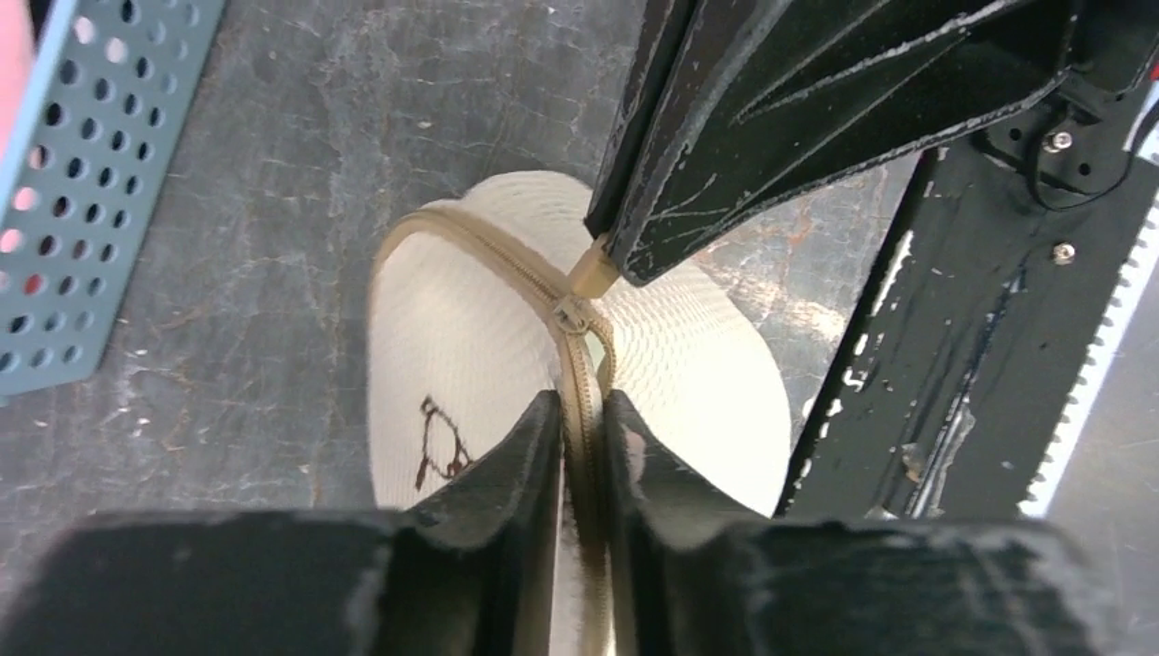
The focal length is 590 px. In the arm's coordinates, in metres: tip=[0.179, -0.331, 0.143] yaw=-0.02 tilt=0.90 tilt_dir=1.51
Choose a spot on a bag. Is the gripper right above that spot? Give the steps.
Bag: pixel (484, 338)
Going straight down, the gripper lands at: (581, 403)
Offset right in the picture ≈ -0.026 m
Offset up in the picture ≈ 0.016 m
Picture right, in the arm's axes = (cos(yaw), sin(yaw)) = (cos(-0.02), sin(-0.02)) = (1.000, -0.020)
Picture up, in the arm's axes = (-sin(yaw), cos(yaw)) = (0.020, 1.000)
Move = offset right × picture right + offset up × picture up = -0.026 × (1.000, -0.020) + 0.016 × (0.020, 1.000) = (-0.026, 0.017) m
Target = tip + move = (0.179, -0.331) + (-0.026, 0.017) = (0.153, -0.314) m
Length of the move = √((-0.026)² + 0.017²) = 0.031 m
Lined up (within 0.02 m)? 0.031 ≥ 0.02, so no
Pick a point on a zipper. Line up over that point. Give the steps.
Zipper: pixel (565, 310)
Going straight down, the gripper lands at: (581, 403)
Offset right in the picture ≈ -0.004 m
Offset up in the picture ≈ 0.022 m
Picture right, in the arm's axes = (cos(yaw), sin(yaw)) = (cos(-0.02), sin(-0.02)) = (1.000, -0.020)
Picture up, in the arm's axes = (-sin(yaw), cos(yaw)) = (0.020, 1.000)
Move = offset right × picture right + offset up × picture up = -0.004 × (1.000, -0.020) + 0.022 × (0.020, 1.000) = (-0.004, 0.022) m
Target = tip + move = (0.179, -0.331) + (-0.004, 0.022) = (0.175, -0.309) m
Length of the move = √((-0.004)² + 0.022²) = 0.022 m
Lined up to begin with (within 0.02 m)? 0.022 ≥ 0.02, so no
